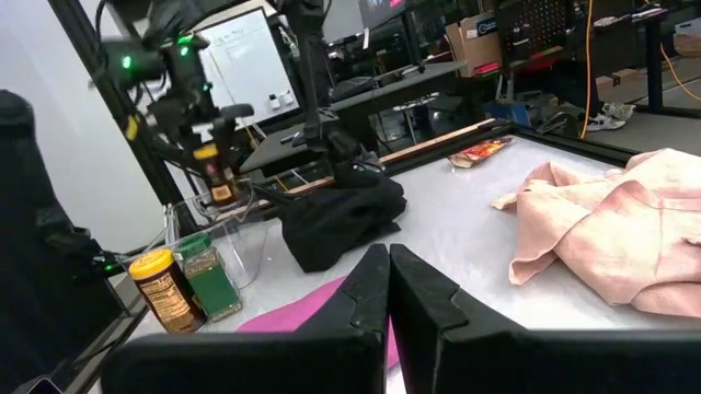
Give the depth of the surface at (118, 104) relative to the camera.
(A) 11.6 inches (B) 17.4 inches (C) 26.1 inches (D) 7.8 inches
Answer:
(C) 26.1 inches
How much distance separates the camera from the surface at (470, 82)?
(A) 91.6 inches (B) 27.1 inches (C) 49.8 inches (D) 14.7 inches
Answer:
(A) 91.6 inches
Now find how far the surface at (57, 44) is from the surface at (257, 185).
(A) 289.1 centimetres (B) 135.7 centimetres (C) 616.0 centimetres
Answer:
(A) 289.1 centimetres
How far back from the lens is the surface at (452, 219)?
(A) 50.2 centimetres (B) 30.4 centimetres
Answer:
(A) 50.2 centimetres
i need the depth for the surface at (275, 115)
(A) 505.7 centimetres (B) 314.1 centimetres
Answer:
(B) 314.1 centimetres
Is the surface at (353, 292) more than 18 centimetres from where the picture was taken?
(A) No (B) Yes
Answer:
(A) No
